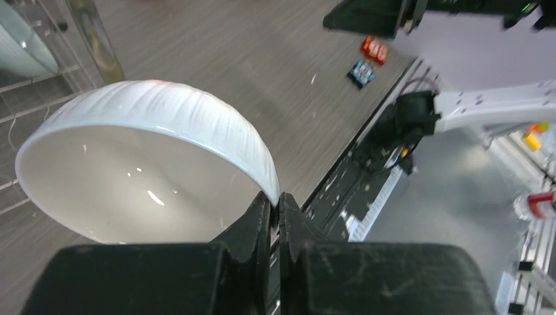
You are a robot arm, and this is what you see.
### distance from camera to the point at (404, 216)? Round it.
24in.

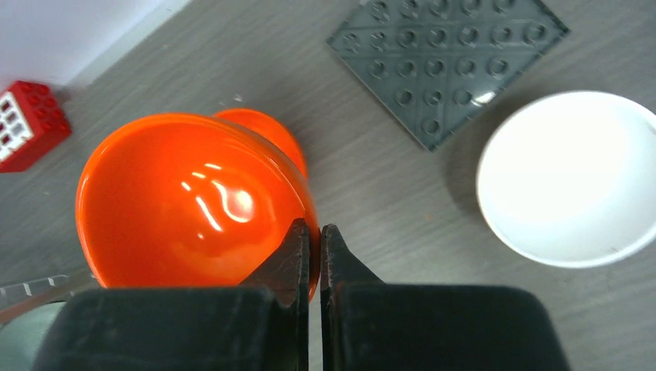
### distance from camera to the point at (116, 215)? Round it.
6in.

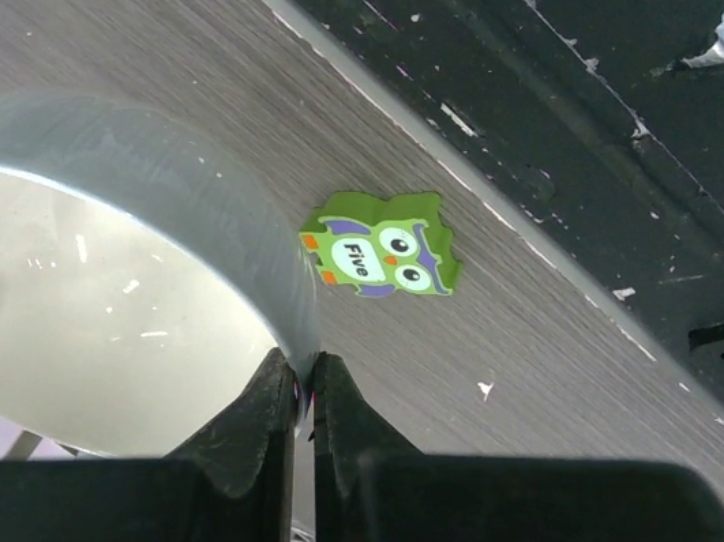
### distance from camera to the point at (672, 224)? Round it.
9in.

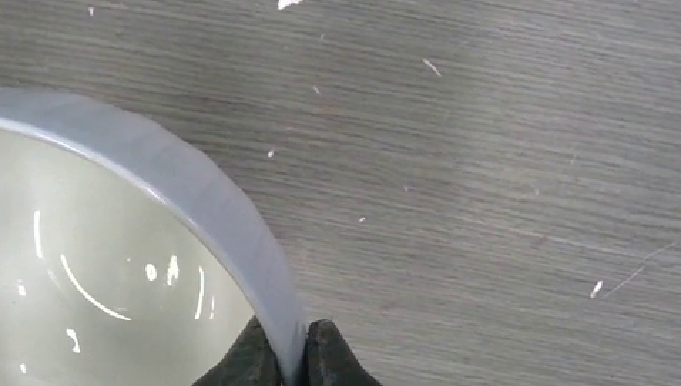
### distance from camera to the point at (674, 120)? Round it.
11in.

